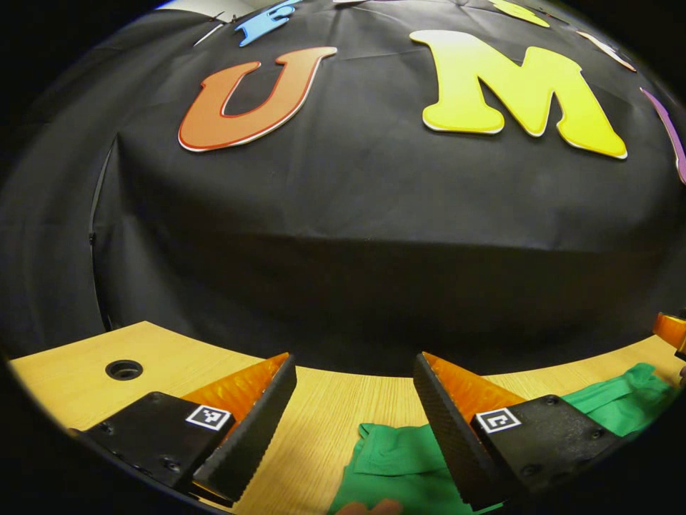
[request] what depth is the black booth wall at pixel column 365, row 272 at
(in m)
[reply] ~0.242 metres
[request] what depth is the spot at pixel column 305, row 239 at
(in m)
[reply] ~0.245 metres
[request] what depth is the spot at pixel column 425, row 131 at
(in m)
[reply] ~0.210 metres
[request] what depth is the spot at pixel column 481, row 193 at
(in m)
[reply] ~0.199 metres
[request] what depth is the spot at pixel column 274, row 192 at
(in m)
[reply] ~0.245 metres
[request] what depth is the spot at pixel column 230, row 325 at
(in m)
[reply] ~0.291 metres
